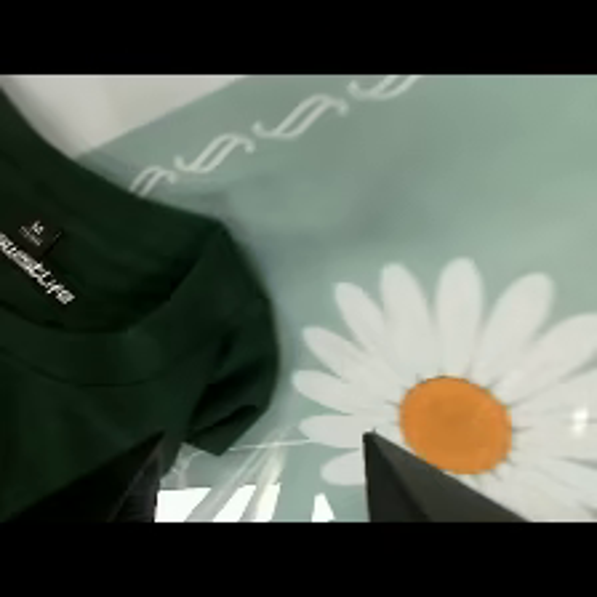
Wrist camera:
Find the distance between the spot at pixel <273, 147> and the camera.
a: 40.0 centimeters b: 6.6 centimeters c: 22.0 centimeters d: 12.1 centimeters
c: 22.0 centimeters
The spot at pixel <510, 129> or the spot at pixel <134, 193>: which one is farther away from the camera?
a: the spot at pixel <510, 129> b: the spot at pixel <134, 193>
b: the spot at pixel <134, 193>
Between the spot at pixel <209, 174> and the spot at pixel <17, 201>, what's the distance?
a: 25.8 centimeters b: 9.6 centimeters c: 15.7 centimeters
b: 9.6 centimeters
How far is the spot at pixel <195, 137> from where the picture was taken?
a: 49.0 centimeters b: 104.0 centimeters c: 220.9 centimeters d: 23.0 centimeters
d: 23.0 centimeters
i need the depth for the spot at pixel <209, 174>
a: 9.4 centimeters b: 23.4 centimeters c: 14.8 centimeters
b: 23.4 centimeters
